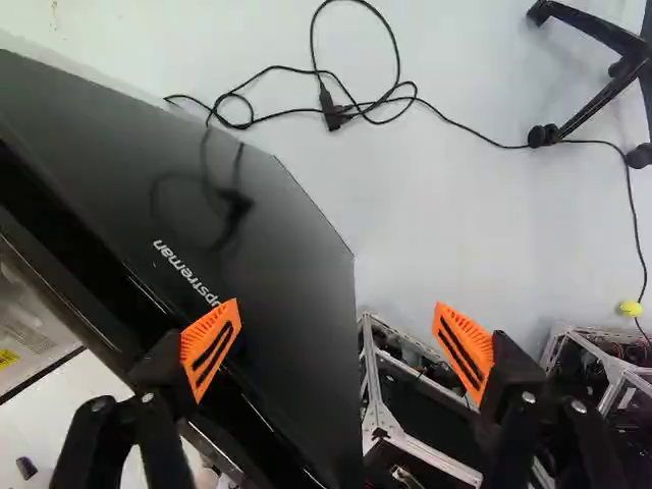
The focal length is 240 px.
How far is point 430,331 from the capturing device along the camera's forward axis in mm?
1010

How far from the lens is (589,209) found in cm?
87.5

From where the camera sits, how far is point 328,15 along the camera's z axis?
75.9 centimetres

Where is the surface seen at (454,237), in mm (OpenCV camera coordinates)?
(452, -66, 920)

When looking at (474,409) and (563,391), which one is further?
(563,391)

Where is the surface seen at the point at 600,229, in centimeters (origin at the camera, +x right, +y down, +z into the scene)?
(100.0, -9.8, 89.1)

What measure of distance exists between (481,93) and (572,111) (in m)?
0.322

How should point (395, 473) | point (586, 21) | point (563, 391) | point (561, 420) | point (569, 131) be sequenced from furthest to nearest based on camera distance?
1. point (563, 391)
2. point (569, 131)
3. point (586, 21)
4. point (395, 473)
5. point (561, 420)

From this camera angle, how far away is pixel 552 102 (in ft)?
2.601

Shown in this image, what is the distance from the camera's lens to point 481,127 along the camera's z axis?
82.3 centimetres

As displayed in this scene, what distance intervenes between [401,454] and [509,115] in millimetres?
1044

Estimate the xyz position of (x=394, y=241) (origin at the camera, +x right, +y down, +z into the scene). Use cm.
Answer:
(22.7, -5.1, 93.1)

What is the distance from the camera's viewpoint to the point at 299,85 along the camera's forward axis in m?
0.813

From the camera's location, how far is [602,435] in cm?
8.6

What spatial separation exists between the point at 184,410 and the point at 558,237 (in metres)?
1.216

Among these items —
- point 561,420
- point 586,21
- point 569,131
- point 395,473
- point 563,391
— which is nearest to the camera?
point 561,420

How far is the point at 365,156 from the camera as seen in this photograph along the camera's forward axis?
2.832 feet

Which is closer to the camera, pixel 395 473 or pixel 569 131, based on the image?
pixel 395 473

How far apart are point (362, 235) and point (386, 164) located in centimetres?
27.0

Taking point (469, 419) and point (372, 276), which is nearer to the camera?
point (469, 419)

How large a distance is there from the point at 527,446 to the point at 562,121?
3.736 ft

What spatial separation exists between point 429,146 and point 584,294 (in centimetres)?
86.7

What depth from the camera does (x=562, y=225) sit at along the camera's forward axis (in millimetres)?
893
